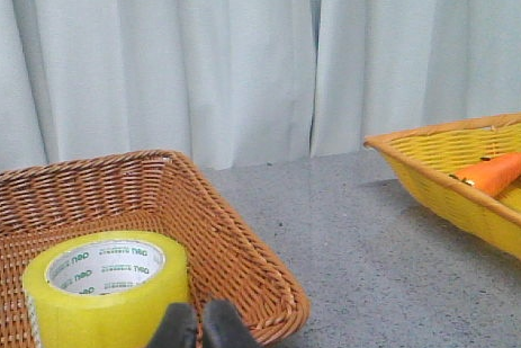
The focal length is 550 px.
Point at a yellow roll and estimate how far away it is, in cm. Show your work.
Position in the image: (117, 309)
Endpoints: (29, 310), (187, 275)
Size in the image = sqrt((187 - 29)^2 + (310 - 275)^2) = 162 px
Actual size ≈ 10.3 cm
Distance from the camera = focal length * actual size / size in the image = 550 * 10.3 / 162 = 35.0 cm
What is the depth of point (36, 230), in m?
0.56
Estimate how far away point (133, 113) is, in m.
0.68
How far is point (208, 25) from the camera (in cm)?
67.5
